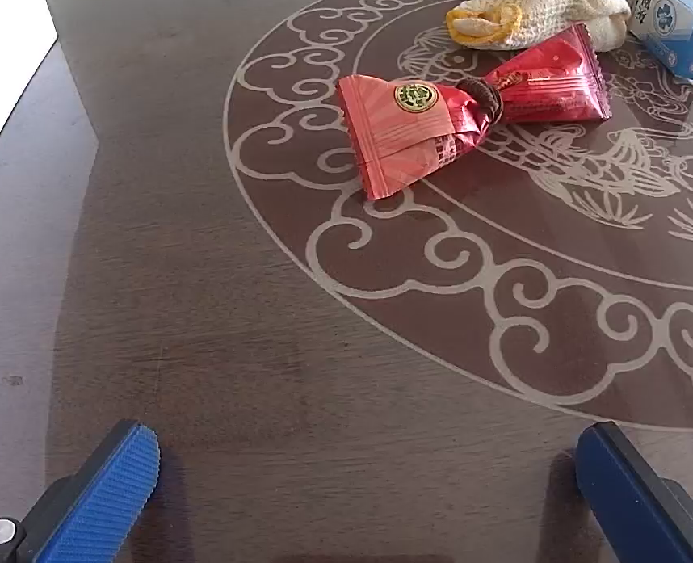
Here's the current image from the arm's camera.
> How much depth separates the point at 217,502 from the point at 450,53? I need it in cm. No need to be exact. Just the number.
11
> does the point at 333,536 exceed 7 cm in distance from the camera
(yes/no)
Yes
> The point at 450,53 and the point at 628,317: distance? I need it in cm. No need to be exact. Just the number.
15
> how far away is the point at 628,317 from the camera in this shot
I need it in cm. No need to be exact. Just the number.
12
> Does the point at 11,424 or the point at 251,178 sit farther from the camera?
point at 251,178
> How much distance separates the camera from the point at 54,445? I need it in cm. No need to be exact. Just the number.
11
